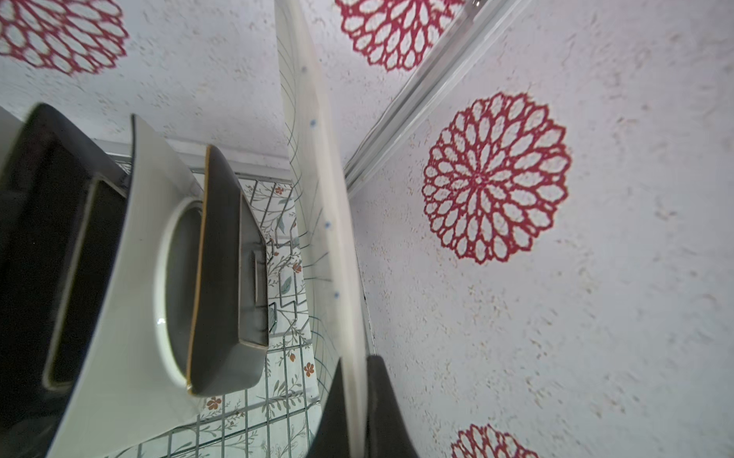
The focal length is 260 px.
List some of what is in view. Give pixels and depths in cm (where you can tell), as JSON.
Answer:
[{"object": "cream plate", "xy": [119, 318], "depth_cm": 15.3}, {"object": "dark brown plate", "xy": [34, 238]}]

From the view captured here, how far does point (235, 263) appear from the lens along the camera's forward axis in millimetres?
227

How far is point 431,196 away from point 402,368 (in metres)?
0.288

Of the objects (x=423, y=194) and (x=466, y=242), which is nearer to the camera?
(x=466, y=242)

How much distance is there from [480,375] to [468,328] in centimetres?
5.5

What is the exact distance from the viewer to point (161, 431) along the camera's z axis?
0.192m

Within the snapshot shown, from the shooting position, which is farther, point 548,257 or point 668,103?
point 548,257

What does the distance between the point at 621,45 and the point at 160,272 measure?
1.400 feet

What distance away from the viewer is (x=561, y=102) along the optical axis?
0.914ft

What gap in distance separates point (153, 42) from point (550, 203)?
19.34 inches

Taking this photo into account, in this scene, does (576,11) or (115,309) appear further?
(576,11)

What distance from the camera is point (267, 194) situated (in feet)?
1.589

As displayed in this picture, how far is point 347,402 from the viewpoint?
2.79 inches

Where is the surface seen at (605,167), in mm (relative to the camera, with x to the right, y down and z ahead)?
(224, -55, 249)

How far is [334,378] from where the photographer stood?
0.257ft

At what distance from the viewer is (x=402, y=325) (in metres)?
0.474

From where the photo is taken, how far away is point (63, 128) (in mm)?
184

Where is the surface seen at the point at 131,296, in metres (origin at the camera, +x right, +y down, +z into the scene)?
(-0.147, 0.039, 0.162)
